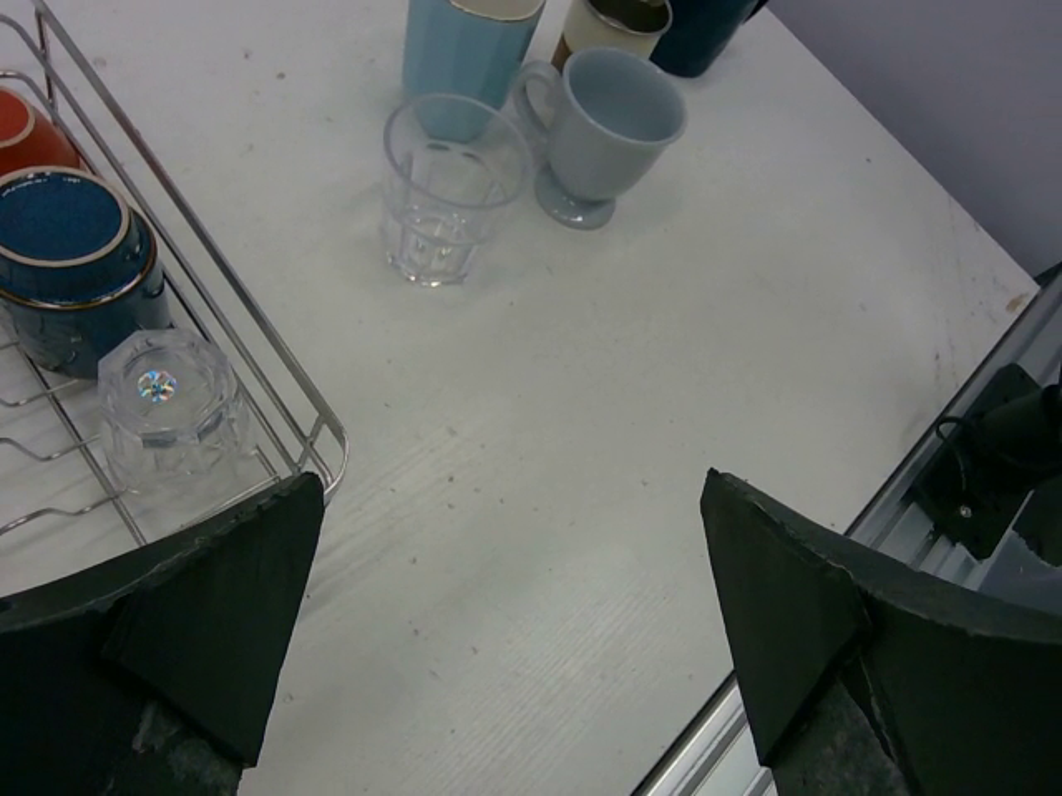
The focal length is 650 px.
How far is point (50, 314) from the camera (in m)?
0.251
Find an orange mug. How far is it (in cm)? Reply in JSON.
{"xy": [30, 141], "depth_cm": 28.8}
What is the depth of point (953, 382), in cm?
54.3
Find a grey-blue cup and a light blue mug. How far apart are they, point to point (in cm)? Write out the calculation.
Grey-blue cup: pixel (621, 111), depth ≈ 45.0 cm
Light blue mug: pixel (467, 45), depth ≈ 38.7 cm
Gap across the image ≈ 10.1 cm
Depth gap = 45.0 − 38.7 = 6.3 cm
Total distance = √(gap across the image² + depth gap²) = √(10.1² + 6.3²) = 11.9 cm
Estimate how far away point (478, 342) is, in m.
0.409
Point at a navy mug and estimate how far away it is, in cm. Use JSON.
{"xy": [694, 50], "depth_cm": 57.1}
